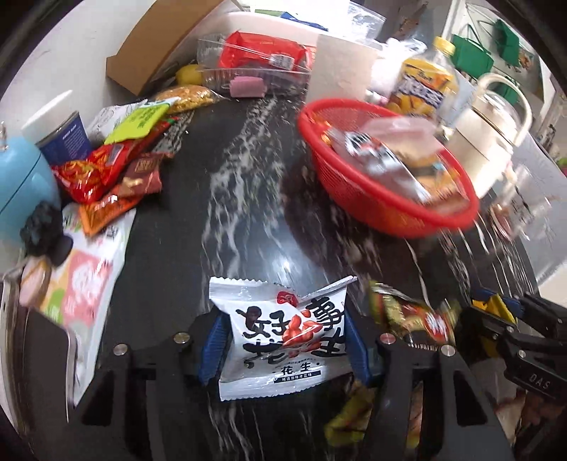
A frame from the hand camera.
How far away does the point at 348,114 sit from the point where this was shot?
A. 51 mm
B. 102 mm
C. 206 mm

C

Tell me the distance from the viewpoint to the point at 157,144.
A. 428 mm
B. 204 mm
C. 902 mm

B

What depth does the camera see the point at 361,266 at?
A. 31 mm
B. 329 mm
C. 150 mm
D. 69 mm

C

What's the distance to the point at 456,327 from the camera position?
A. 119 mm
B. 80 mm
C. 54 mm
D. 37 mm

A

